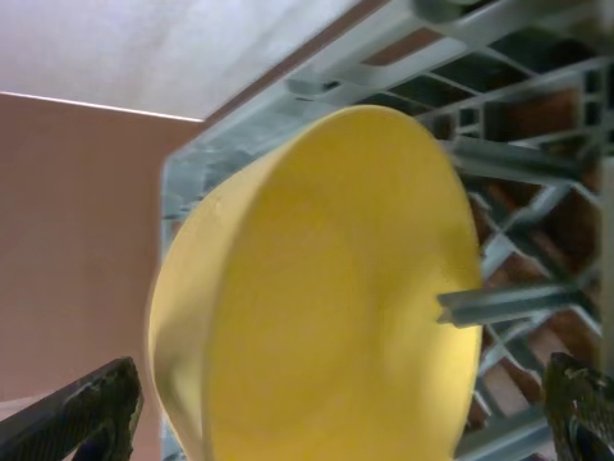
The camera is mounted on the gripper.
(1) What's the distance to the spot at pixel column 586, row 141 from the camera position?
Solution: About 0.165 metres.
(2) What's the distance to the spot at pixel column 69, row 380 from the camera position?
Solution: About 0.609 metres.
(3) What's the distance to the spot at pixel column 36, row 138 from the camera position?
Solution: About 0.604 metres.
